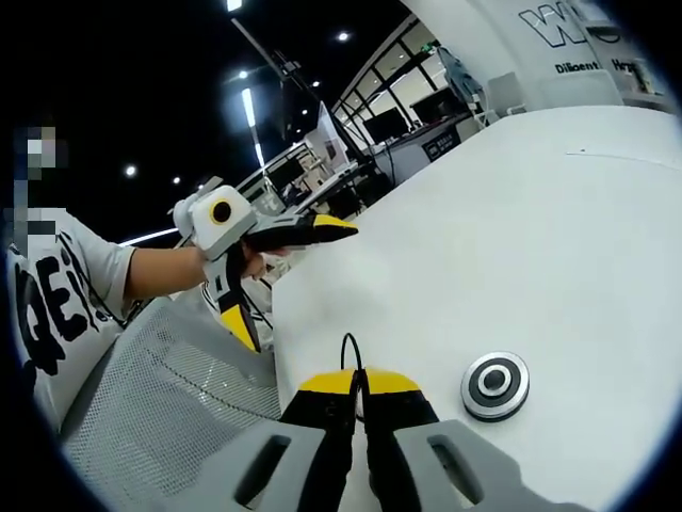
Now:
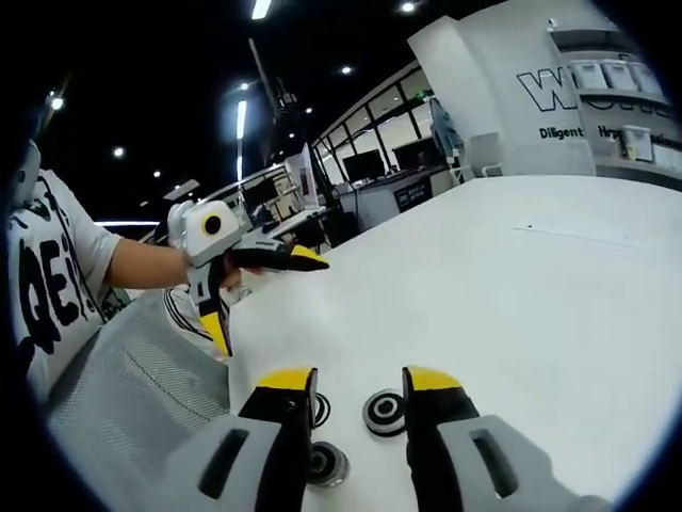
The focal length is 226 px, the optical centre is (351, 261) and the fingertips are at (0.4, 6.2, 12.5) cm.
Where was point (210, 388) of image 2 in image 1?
[254, 378]
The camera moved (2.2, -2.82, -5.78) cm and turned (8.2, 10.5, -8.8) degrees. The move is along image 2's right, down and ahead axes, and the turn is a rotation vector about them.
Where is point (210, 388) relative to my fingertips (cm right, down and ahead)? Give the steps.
Match in image 1: (254, 378)
Lens distortion: too large to triangulate
Depth ≈ 23.8 cm
Right of the camera ≈ -20.2 cm
Down from the camera ≈ 18.1 cm
From the fingertips = (right, down, depth) - fingertips = (-20.2, 18.1, 23.8) - (0.4, 6.2, 12.5) = (-20.6, 11.9, 11.3) cm
Between the fingers? no
